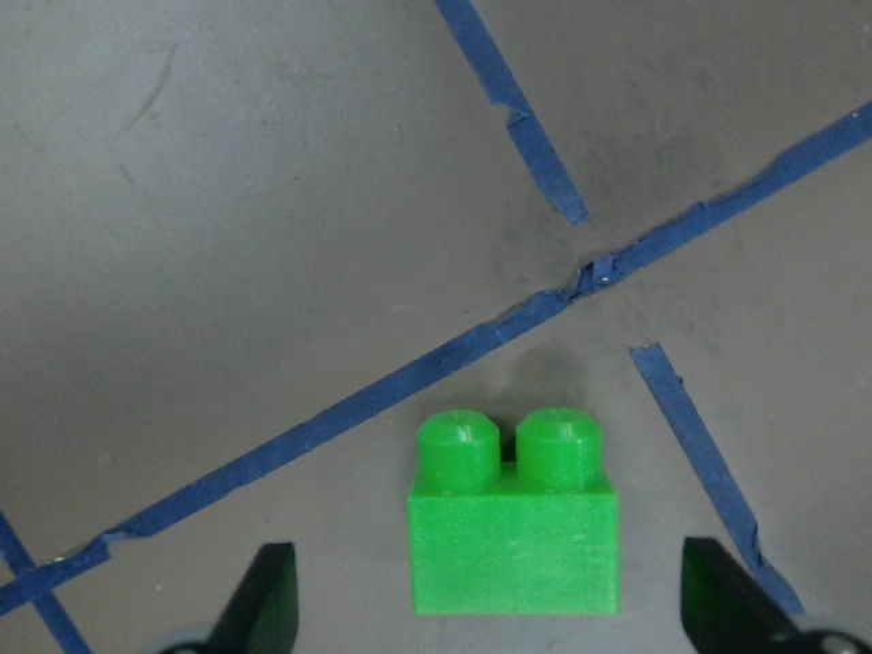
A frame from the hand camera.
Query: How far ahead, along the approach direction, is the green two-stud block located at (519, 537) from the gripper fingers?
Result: 2.6 centimetres more.
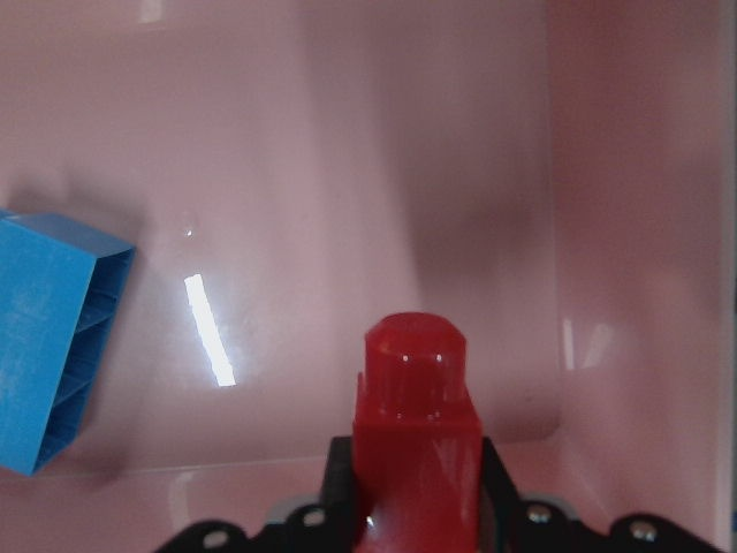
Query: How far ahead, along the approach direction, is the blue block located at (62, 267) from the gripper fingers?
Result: 3.9 centimetres more.
